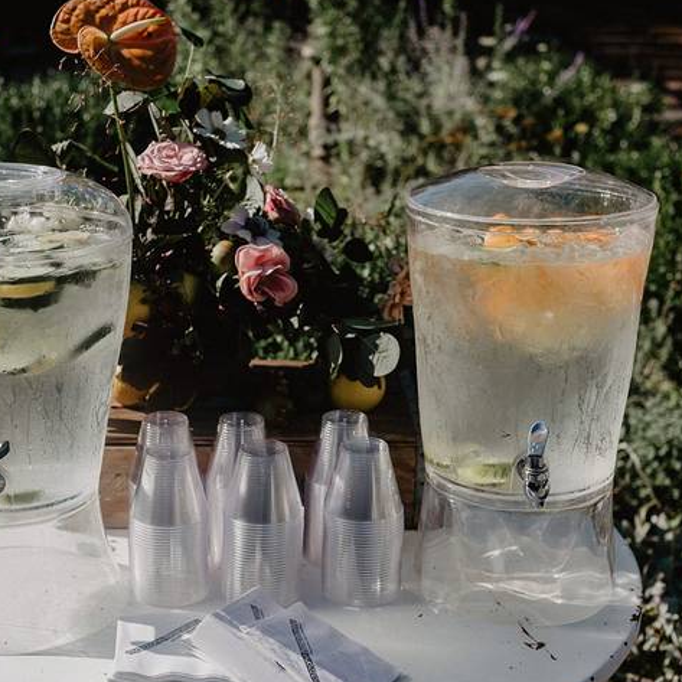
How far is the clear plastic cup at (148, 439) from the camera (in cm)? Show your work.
Opposite edges: (184, 414), (131, 498)
True size: about 12.7 cm
Apparent size = sqrt((184 - 131)^2 + (498 - 414)^2) = 99 px
Focal length: about 1130 px
Depth = focal length * true size / apparent size = 1130 * 12.7 / 99 = 145.0 cm
